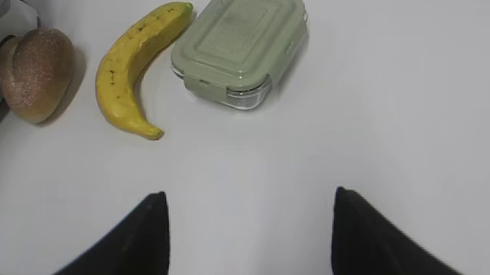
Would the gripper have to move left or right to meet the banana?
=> left
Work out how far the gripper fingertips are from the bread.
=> 35.2 cm
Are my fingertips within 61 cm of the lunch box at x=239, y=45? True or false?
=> true
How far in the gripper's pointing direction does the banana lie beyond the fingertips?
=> 33.2 cm
